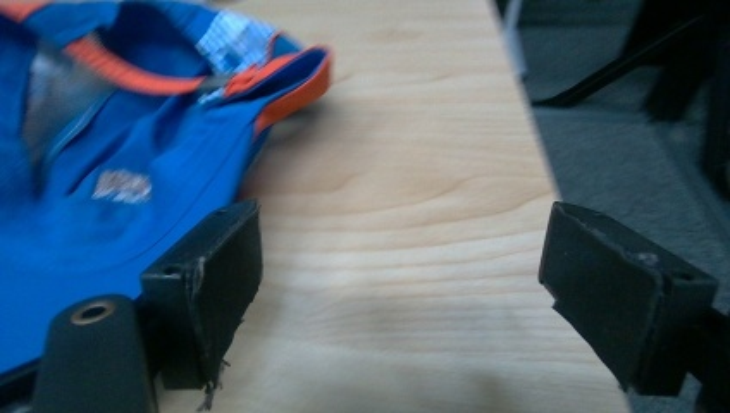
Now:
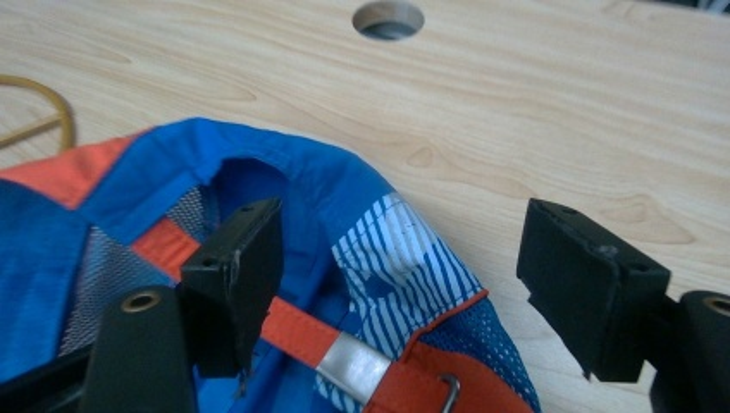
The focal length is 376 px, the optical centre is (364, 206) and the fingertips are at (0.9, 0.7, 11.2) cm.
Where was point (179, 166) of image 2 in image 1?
[90, 16]
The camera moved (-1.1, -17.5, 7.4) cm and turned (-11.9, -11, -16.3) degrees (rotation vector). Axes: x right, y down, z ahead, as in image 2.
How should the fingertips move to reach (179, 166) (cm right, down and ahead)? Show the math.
In image 1: (90, 16)
Lens distortion: small
Without the rotation = (90, 16) rotated by (11.9, 11, 16.3) degrees = (231, -133)
Parallax in y = -133 − 166 = -299 px
Pixels from centre = -133 − 206 = -339 px
Depth = (focal length × move down − pixels from centre × move ahead) ÷ parallax = (376 × (-17.5) − (-339) × 7.4) ÷ (-299) = (-6580 − (-2508.6)) ÷ (-299) = -4071.4 ÷ (-299) = 13.6 cm
Right of the camera = (x − centre x) × depth ÷ focal length = (179 − 364) × 13.6 ÷ 376 = -6.7 cm
Down from the camera = (y − centre y) × depth ÷ focal length = (166 − 206) × 13.6 ÷ 376 = -1.4 cm
From the fingertips = (right, down, depth) − fingertips = (-6.7, -1.4, 13.6) − (0.9, 0.7, 11.2) = (-7.6, -2.1, 2.4) cm
Is that point where the fingertips would close? no
